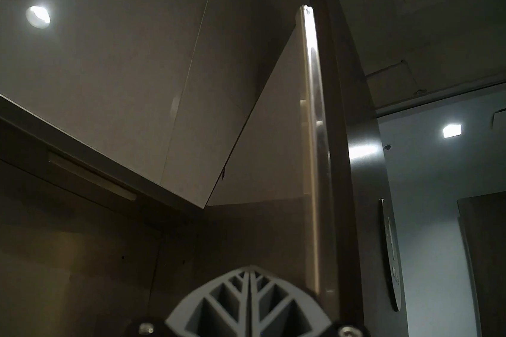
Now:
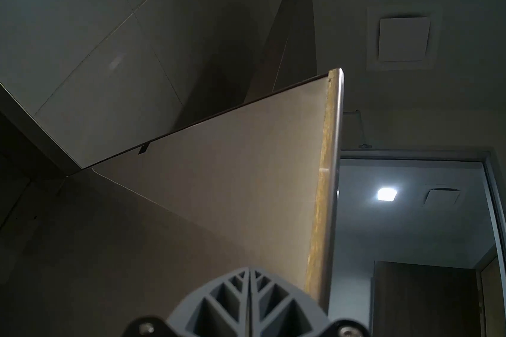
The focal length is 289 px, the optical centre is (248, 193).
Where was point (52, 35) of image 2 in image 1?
[146, 108]
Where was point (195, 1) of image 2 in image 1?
[229, 20]
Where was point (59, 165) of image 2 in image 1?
[191, 214]
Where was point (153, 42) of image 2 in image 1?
[214, 76]
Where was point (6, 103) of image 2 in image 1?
[140, 181]
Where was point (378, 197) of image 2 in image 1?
[444, 137]
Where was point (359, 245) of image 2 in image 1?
[437, 188]
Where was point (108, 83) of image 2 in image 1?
[197, 129]
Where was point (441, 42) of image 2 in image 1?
out of view
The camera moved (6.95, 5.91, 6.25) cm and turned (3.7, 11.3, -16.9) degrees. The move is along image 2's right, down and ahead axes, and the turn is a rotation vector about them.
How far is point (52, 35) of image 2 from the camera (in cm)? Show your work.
Same point in image 1: (146, 108)
Lens distortion: too large to triangulate
Depth ≈ 35.2 cm
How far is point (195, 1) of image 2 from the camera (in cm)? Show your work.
Same point in image 1: (229, 20)
Lens distortion: too large to triangulate
Depth ≈ 68.4 cm
